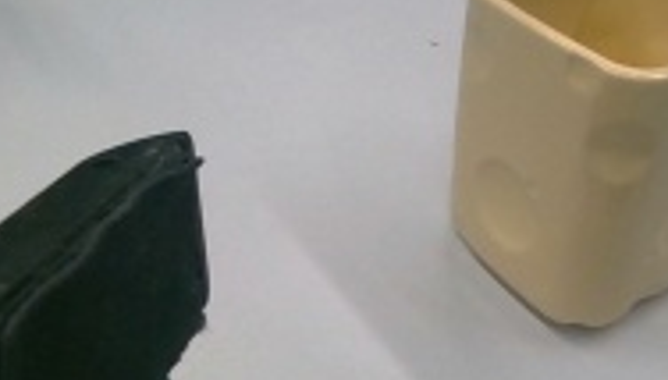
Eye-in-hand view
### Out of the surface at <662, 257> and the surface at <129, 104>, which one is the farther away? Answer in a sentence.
Seen from the camera, of the surface at <662, 257> and the surface at <129, 104> the further one is the surface at <129, 104>.

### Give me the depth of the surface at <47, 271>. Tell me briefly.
The camera depth at the surface at <47, 271> is 0.067 metres.

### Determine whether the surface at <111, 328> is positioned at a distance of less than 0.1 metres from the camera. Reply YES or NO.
YES.

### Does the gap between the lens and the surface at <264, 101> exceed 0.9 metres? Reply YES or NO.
NO.

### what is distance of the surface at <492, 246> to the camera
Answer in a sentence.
From the lens, the surface at <492, 246> is about 0.275 metres away.

